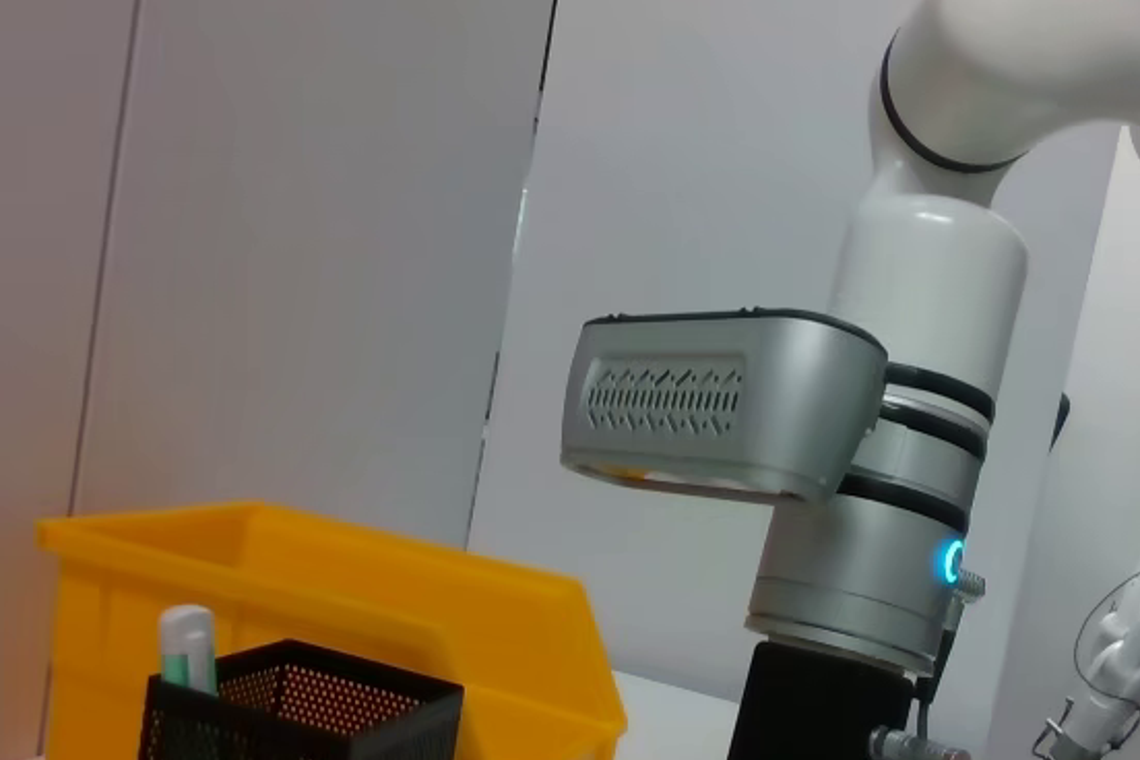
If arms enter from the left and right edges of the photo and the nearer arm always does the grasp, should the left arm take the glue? yes
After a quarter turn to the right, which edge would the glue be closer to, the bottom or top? top
